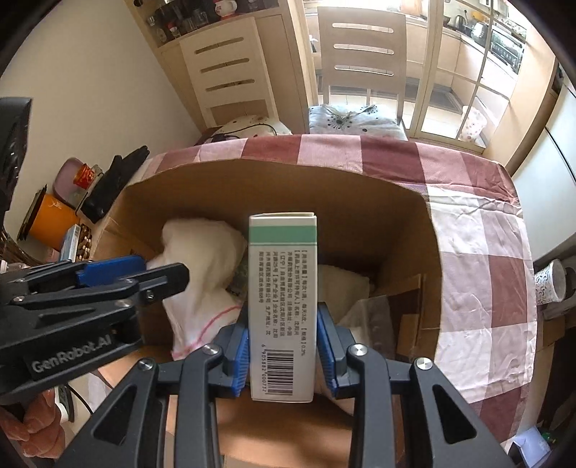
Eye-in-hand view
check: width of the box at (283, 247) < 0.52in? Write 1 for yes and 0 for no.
0
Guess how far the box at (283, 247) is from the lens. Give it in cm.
about 9.4cm
